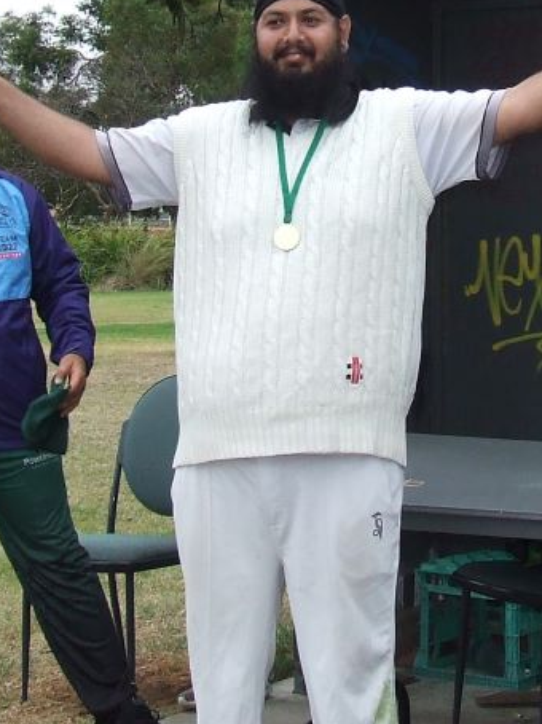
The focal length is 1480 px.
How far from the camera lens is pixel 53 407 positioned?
158 inches

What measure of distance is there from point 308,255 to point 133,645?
6.77 ft

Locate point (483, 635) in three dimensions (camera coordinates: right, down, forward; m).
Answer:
(0.71, 0.91, 4.90)

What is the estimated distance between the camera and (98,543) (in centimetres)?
462

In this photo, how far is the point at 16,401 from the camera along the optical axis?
4052mm

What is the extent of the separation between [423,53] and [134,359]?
1175 centimetres

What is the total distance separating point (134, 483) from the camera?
4.98m

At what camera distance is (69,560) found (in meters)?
4.14

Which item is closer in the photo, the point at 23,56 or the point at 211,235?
the point at 211,235

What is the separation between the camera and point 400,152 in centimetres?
309

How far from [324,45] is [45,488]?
1.56 metres

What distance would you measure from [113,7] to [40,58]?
157 inches

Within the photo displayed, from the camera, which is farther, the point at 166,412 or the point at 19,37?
the point at 19,37

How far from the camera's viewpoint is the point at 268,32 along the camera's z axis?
319 cm

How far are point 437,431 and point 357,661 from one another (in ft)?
9.20

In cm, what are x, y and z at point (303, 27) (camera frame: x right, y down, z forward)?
(7, -71, 317)

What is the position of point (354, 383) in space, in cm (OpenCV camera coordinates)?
(17, 4, 305)

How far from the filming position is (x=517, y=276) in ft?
19.1

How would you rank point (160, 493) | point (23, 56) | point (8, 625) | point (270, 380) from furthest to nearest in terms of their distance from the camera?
point (23, 56), point (8, 625), point (160, 493), point (270, 380)

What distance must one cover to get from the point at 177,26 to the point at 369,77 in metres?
2.63

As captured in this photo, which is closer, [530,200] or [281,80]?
[281,80]

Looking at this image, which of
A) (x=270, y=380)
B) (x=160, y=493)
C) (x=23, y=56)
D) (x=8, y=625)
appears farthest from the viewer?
(x=23, y=56)

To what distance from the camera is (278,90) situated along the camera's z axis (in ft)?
10.3
